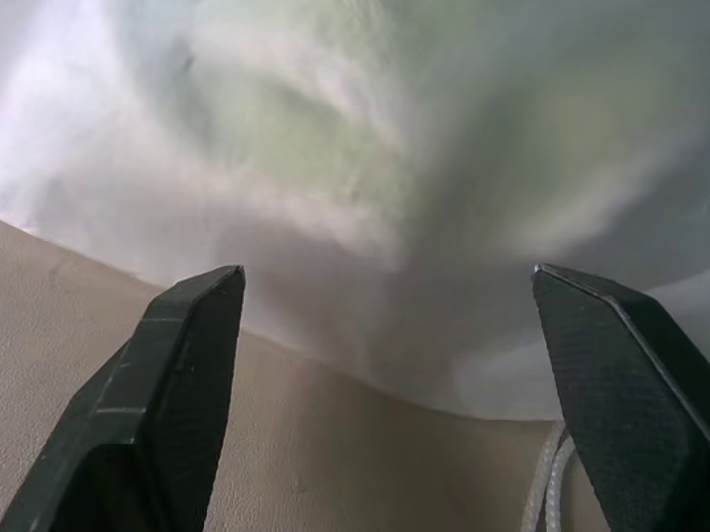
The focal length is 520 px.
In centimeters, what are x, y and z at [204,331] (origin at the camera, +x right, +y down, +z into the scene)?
(-2.3, 1.0, 7.8)

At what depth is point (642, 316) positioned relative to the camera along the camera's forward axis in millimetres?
75

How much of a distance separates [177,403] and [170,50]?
3.02 inches

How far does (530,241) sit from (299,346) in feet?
0.199

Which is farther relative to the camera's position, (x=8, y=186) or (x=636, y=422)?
(x=8, y=186)

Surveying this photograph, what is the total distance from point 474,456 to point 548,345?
39 mm

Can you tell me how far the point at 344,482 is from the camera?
4.54 inches

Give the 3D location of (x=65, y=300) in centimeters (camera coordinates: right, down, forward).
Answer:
(-7.3, 0.9, 12.9)

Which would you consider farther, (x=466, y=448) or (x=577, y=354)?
(x=466, y=448)

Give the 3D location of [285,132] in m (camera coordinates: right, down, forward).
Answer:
(-0.014, -0.026, 0.102)

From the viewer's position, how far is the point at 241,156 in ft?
0.350

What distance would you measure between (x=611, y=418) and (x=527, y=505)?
5.3 centimetres

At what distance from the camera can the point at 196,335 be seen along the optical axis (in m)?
0.074

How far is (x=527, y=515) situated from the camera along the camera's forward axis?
0.117 meters

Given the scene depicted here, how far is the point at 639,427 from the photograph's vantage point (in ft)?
0.231

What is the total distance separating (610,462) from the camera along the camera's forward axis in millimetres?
76

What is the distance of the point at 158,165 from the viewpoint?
4.54 inches

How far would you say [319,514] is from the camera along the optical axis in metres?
0.109

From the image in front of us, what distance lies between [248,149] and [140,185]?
0.032 metres

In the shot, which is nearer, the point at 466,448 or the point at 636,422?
the point at 636,422

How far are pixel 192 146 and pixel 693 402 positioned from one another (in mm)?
99
